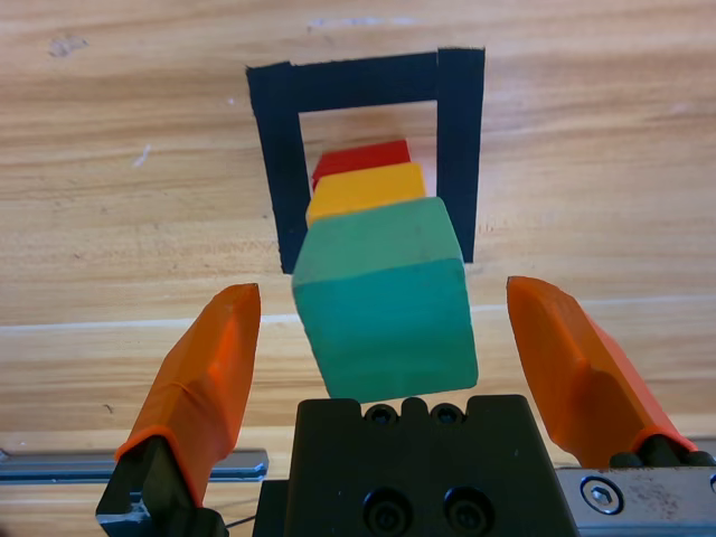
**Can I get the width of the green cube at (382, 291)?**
About 4.1 centimetres.

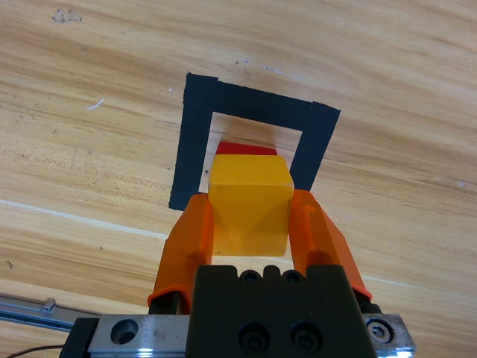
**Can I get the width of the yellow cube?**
About 3.6 centimetres.

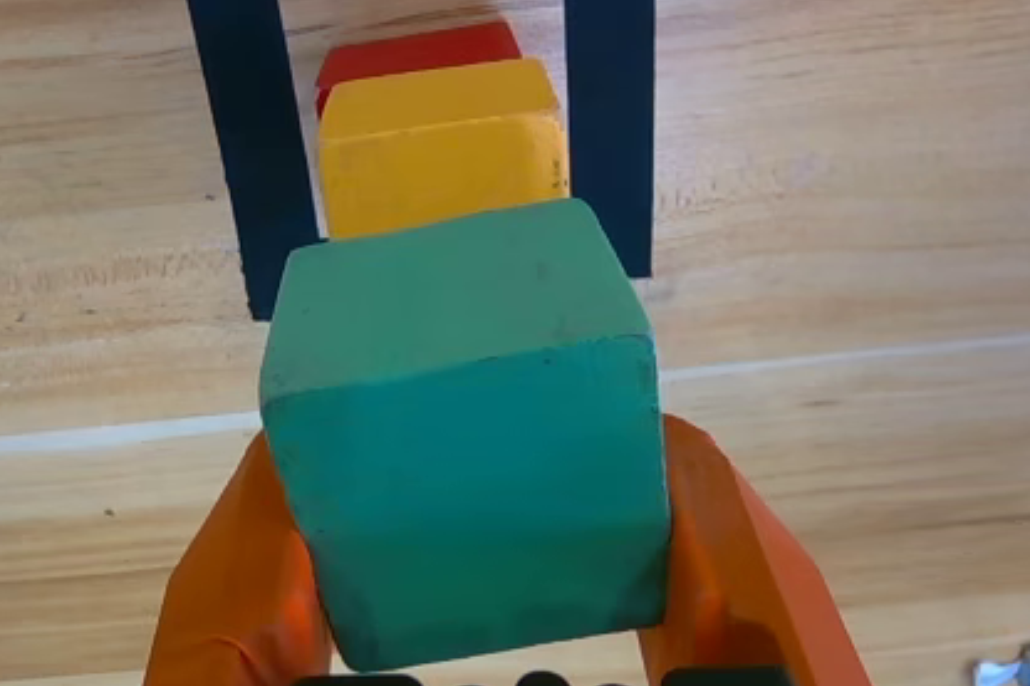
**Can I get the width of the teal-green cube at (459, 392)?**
About 4.2 centimetres.

